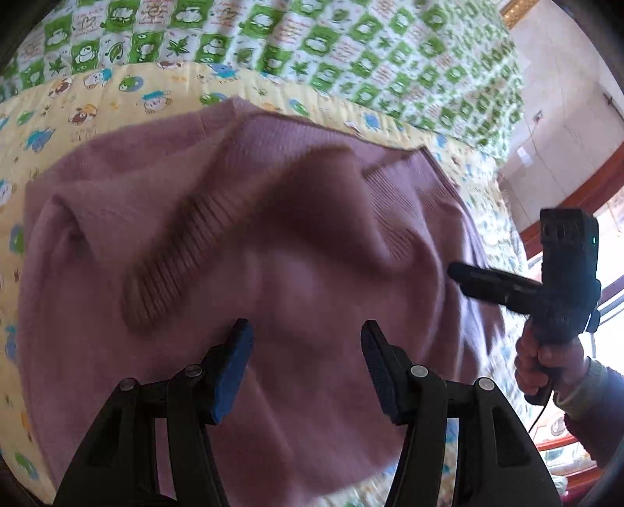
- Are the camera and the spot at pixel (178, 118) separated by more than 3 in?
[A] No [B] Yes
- B
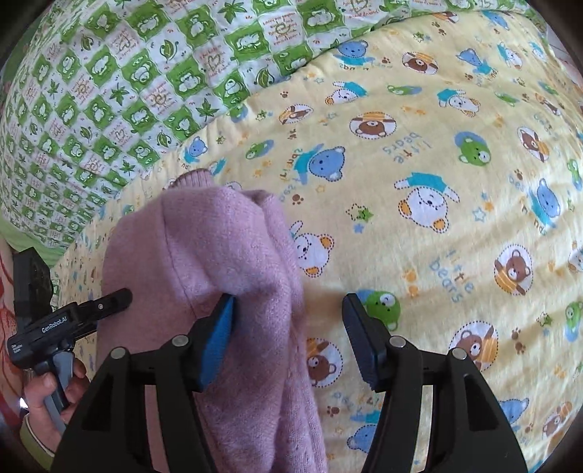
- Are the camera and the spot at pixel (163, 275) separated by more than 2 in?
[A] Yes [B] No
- A
